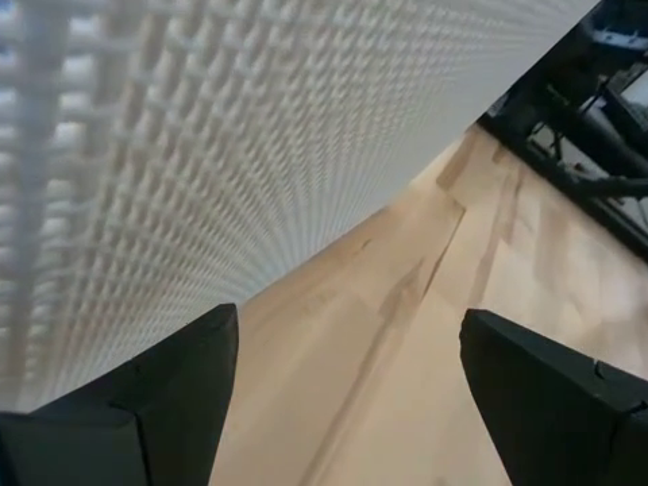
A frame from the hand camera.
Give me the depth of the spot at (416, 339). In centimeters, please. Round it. 28 cm
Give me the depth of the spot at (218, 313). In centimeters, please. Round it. 10 cm
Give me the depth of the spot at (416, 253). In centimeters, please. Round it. 35 cm
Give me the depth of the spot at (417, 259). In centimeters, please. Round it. 34 cm
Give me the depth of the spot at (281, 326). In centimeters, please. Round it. 24 cm
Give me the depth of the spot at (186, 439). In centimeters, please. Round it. 7 cm
